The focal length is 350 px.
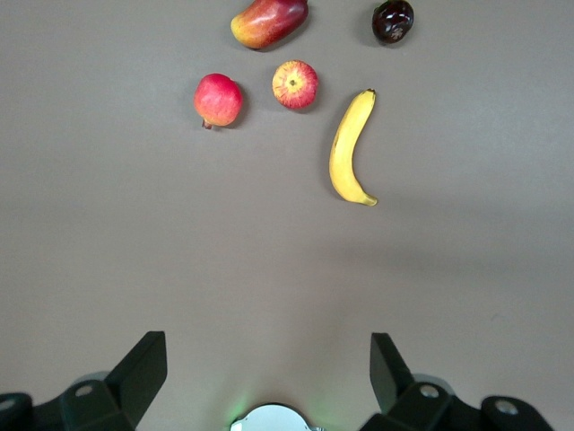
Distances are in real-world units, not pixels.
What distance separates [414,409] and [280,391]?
70.0 cm

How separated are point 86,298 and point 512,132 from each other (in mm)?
857

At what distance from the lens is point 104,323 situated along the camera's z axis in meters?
0.714

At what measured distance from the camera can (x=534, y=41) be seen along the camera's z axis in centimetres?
55.0

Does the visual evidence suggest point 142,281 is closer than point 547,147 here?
No

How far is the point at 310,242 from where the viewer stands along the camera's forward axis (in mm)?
648

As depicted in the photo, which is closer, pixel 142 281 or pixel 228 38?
pixel 228 38

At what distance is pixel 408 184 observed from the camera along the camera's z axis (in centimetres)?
61.3

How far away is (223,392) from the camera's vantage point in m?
0.732

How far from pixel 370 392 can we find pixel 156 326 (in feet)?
1.510

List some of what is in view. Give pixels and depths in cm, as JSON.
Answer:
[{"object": "banana", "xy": [350, 148], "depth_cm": 57.3}, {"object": "apple", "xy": [295, 85], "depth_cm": 52.7}]

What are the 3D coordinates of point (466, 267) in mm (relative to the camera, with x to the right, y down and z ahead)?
(327, 88, 638)

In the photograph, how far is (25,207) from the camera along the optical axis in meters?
0.668

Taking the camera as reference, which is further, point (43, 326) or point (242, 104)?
point (43, 326)

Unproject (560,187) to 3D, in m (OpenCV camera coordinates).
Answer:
(0.469, -0.056, 0.595)

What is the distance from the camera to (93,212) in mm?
662

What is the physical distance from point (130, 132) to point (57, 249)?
0.282 m

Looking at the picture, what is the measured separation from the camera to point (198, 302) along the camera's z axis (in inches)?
27.14
